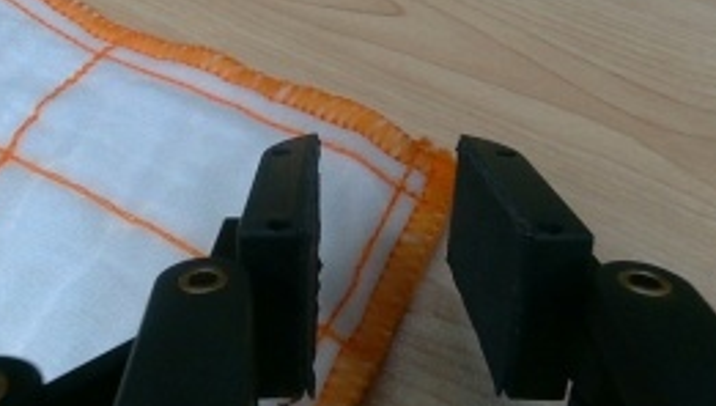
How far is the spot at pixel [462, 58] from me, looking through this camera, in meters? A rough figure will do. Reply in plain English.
Seen from the camera, the spot at pixel [462, 58] lies at a depth of 0.16 m.
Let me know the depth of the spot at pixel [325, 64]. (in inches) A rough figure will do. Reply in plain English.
The spot at pixel [325, 64] is at a depth of 6 in.
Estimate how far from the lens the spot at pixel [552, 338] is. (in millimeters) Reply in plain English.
The spot at pixel [552, 338] lies at roughly 77 mm from the camera.
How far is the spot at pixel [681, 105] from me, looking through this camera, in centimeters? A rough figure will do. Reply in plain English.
The z-distance from the camera to the spot at pixel [681, 105] is 15 cm.
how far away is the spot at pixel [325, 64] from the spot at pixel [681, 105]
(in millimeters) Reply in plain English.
The actual distance between the spot at pixel [681, 105] and the spot at pixel [325, 64] is close to 91 mm.
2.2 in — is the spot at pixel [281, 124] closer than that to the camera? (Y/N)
N
